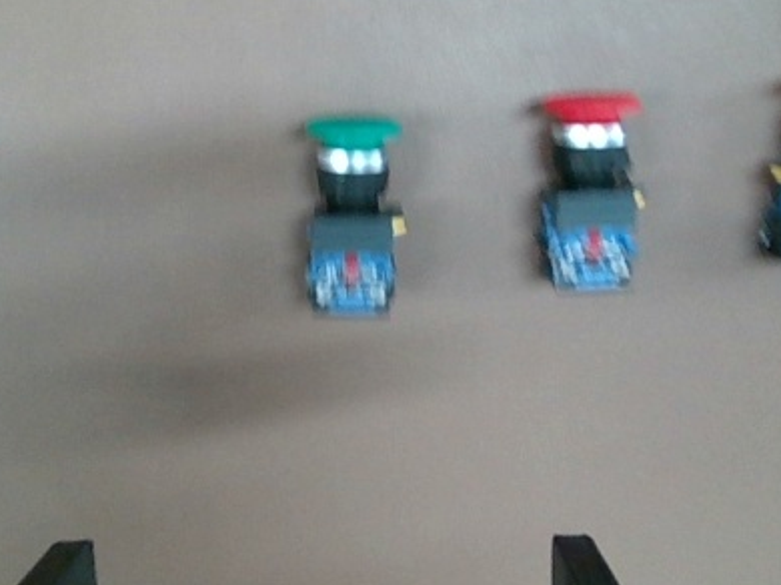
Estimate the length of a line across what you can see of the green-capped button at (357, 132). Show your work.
Actual span ~ 3.6 cm
Endpoints: (307, 132), (399, 132)
Apparent span = 399 - 307 = 92 px
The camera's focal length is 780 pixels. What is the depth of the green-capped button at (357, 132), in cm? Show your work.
Depth = focal length * actual span / apparent span = 780 * 3.6 / 92 = 30.5 cm
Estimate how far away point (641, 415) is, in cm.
35.7
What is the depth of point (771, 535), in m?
0.37
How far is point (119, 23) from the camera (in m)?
0.31
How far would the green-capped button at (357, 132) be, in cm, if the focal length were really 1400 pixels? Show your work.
Depth = focal length * actual span / apparent span = 1400 * 3.6 / 92 = 54.8 cm
